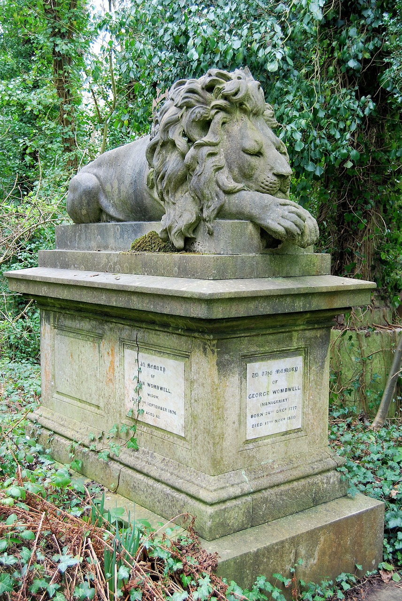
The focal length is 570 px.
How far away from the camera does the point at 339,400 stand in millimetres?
6078

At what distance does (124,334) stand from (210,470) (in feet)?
3.54

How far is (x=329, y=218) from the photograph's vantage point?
6.53 m

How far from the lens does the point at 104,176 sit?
4.25m

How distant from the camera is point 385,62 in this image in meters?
5.61

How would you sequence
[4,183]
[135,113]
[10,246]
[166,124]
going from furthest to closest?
[4,183], [10,246], [135,113], [166,124]

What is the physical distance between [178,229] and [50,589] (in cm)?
187

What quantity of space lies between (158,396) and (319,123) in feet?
9.79

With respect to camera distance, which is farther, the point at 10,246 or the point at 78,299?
the point at 10,246

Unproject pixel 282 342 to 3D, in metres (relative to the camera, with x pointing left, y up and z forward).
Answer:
(-0.47, -0.24, 3.23)

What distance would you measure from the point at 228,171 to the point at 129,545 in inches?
78.3

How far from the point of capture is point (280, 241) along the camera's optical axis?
10.5 feet

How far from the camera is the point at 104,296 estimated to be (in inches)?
138

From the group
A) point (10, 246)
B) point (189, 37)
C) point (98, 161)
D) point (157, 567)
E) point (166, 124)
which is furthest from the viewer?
point (10, 246)

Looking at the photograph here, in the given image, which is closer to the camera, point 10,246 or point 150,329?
point 150,329

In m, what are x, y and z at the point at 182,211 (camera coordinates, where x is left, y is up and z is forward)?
(0.10, 0.50, 3.19)

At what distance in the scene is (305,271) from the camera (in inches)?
133

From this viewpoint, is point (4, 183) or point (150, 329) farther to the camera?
point (4, 183)

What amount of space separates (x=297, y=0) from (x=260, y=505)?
3615 mm

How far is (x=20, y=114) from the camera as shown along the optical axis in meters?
11.4

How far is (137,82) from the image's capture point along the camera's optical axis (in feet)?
22.4

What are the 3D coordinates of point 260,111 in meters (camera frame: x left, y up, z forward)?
(-0.35, 1.09, 3.28)

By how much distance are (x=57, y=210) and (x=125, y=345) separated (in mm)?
5127
